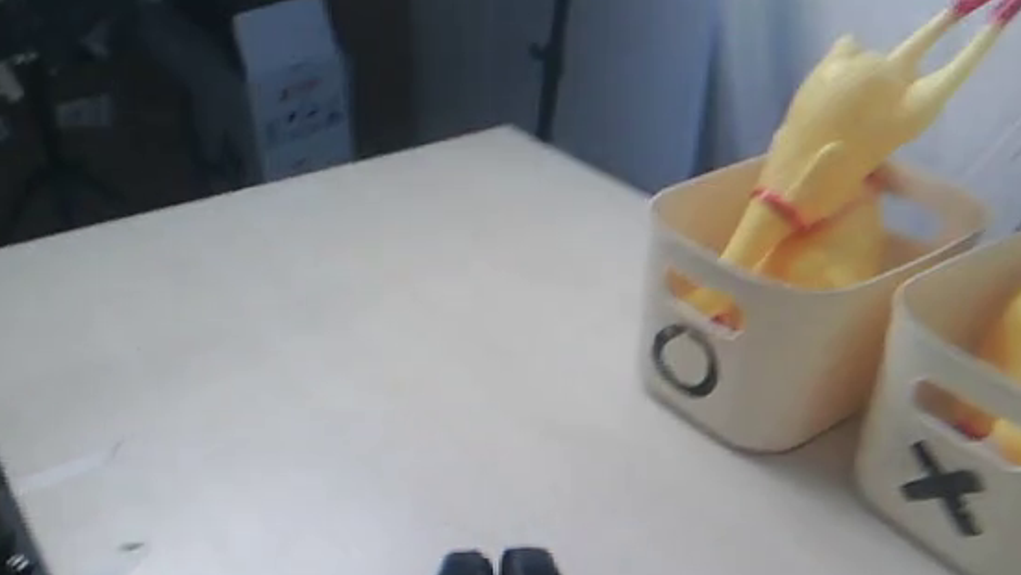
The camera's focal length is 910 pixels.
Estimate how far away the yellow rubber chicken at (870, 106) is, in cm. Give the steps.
True span ≈ 9.1 cm
Endpoints: (810, 73), (920, 134)
Apparent span = sqrt((920 - 810)^2 + (134 - 73)^2) = 126 px
Distance from the camera = focal length * true span / apparent span = 910 * 9.1 / 126 = 65.7 cm
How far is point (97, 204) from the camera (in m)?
1.539
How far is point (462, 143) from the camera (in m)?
1.181
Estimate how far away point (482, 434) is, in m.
0.689
